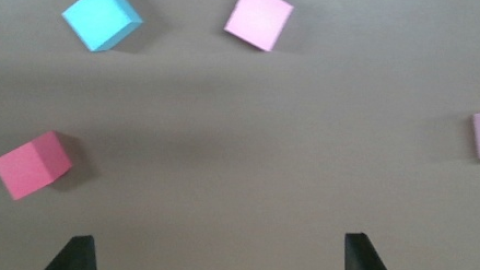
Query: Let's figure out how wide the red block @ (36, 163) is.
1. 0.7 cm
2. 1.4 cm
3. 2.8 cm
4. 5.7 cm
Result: 4
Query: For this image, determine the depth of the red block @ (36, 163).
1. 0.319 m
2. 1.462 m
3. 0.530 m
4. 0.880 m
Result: 3
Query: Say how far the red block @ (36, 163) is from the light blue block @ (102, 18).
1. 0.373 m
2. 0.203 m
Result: 2
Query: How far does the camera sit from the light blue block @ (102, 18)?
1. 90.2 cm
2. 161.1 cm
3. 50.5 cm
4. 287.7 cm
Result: 3
